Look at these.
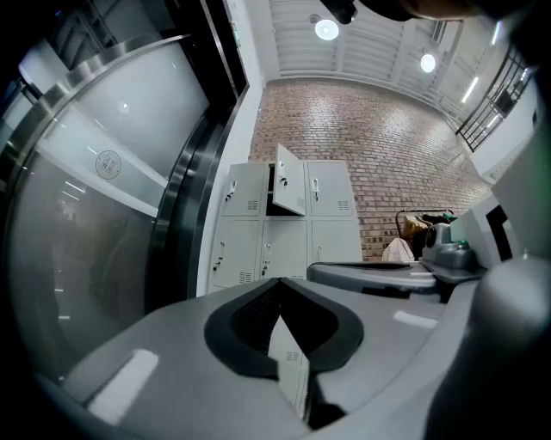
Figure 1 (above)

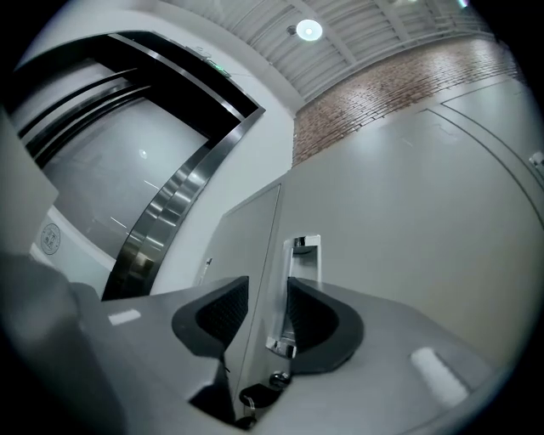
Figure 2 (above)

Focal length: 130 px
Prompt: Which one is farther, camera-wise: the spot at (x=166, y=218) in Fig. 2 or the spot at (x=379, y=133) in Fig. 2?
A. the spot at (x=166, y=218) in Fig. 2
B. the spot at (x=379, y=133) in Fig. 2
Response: A.

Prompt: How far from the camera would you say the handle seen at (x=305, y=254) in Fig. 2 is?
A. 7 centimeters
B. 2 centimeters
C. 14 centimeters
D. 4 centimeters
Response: C.

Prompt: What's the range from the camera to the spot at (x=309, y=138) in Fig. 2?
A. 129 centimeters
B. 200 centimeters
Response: A.

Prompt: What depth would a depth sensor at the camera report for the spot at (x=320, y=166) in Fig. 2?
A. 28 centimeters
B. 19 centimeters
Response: B.

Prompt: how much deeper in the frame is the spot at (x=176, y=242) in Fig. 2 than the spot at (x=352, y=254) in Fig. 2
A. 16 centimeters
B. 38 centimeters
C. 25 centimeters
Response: C.

